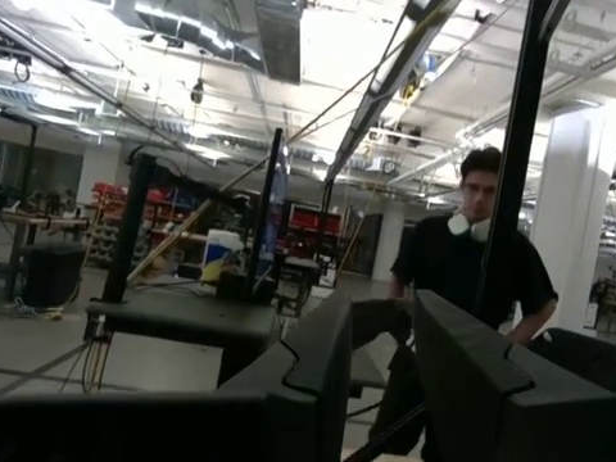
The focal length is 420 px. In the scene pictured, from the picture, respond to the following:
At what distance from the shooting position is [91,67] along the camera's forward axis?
4.97m

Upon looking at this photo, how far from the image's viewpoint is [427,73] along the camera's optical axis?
376.7 cm

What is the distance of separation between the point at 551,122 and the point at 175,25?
3.45 metres

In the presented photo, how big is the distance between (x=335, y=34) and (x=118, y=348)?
3.03 m

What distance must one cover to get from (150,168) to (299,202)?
12.694 ft

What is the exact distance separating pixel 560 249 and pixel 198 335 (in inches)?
135.86

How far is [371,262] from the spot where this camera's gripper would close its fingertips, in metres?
4.96

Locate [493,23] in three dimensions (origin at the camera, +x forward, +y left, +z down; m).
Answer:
(2.965, -1.376, -1.539)

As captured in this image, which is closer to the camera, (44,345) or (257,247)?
(257,247)

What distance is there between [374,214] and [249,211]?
12.384 feet

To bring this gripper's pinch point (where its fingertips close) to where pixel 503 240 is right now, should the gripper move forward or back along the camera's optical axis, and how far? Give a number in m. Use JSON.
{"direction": "forward", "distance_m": 0.538}

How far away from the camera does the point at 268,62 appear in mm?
3804

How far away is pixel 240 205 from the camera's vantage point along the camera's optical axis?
1.39m

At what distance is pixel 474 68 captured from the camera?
360.2 cm

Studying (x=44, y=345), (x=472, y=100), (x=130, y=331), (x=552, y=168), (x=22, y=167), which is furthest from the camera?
(x=22, y=167)

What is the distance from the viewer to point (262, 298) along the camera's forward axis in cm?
137.2

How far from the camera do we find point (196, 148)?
5254 mm

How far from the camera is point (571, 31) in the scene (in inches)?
108.90

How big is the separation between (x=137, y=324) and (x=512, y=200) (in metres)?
0.90

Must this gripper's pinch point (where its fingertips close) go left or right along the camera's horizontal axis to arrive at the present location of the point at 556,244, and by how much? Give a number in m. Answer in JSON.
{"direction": "right", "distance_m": 2.170}

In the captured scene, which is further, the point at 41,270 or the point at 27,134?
the point at 27,134

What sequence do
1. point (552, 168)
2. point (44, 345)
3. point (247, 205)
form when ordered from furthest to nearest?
point (552, 168)
point (44, 345)
point (247, 205)

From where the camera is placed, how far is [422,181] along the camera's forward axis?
500.5 cm

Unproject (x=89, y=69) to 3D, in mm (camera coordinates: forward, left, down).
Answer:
(4975, 2483, -1838)

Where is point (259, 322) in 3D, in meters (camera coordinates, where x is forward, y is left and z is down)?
(1.161, 0.130, 0.253)

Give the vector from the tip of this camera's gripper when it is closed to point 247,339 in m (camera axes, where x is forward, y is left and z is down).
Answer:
(0.940, 0.169, 0.250)

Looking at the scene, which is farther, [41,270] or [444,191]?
[444,191]
